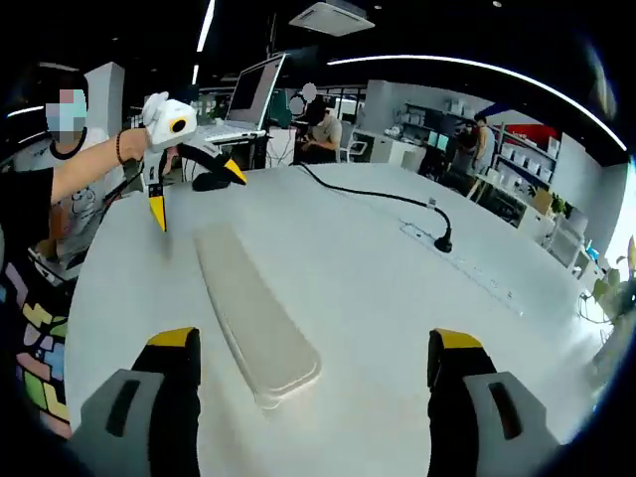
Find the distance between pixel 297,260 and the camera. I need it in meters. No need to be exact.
Around 0.27 meters.
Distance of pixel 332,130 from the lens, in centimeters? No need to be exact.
Estimated at 210 centimeters.
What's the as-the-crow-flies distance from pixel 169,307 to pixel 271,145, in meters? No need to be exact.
It comes to 1.86 meters.
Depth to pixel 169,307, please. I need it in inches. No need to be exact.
7 inches.
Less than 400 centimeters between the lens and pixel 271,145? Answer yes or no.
yes
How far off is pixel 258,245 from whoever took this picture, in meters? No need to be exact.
It's roughly 0.29 meters from the lens.
